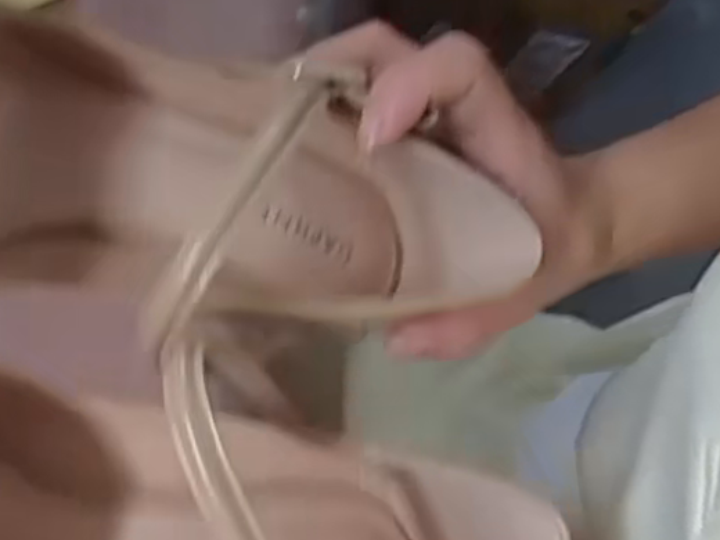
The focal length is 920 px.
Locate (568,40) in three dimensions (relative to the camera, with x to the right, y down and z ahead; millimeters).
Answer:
(252, -291, 1264)

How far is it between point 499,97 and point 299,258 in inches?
2.98

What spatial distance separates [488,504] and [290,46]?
330 mm

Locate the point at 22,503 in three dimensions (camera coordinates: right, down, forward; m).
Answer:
(-0.093, 0.064, 0.237)

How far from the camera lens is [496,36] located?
1238mm

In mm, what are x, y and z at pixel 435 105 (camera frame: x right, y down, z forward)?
(19, -46, 274)

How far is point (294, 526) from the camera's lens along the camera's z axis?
0.272m

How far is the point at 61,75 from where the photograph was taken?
25.1 cm

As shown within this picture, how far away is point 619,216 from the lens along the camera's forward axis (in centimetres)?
35.5

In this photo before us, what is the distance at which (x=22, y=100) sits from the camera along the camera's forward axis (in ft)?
0.804

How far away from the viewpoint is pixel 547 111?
4.470ft

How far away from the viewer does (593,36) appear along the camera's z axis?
1.266 meters

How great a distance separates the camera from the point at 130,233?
0.265 m

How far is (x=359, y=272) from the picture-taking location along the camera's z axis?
308 mm
